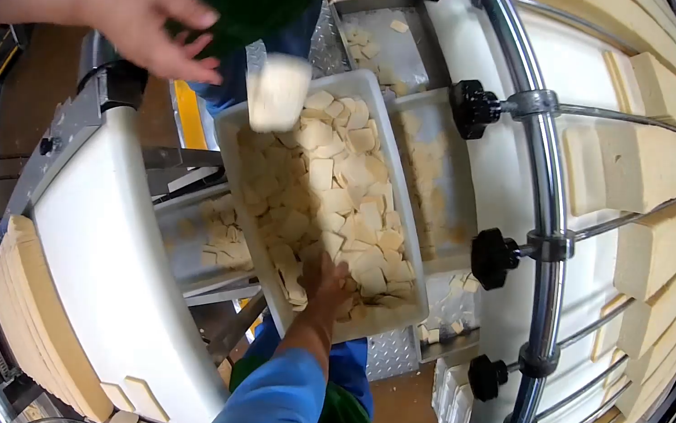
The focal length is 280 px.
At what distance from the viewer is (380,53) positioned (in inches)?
40.72

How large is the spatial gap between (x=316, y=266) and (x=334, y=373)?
1.298 feet

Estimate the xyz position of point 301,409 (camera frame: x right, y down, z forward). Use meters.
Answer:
(-0.033, 0.180, 0.207)

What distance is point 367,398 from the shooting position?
0.678m

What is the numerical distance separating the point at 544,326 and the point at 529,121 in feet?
0.471

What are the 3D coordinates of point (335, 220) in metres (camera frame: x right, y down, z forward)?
(-0.007, 0.023, 0.693)

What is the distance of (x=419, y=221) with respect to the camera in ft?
3.507

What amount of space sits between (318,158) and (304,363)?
479 mm

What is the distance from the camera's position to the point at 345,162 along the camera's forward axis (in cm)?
66.5

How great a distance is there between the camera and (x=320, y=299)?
0.508m

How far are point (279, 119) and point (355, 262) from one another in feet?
1.558

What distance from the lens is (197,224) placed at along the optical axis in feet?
3.646

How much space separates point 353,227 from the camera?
70.4 centimetres

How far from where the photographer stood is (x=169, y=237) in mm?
1037

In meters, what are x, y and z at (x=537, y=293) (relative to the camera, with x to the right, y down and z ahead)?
(0.142, 0.053, 0.153)

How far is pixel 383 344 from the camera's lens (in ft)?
3.716

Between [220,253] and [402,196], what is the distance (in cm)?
86.4
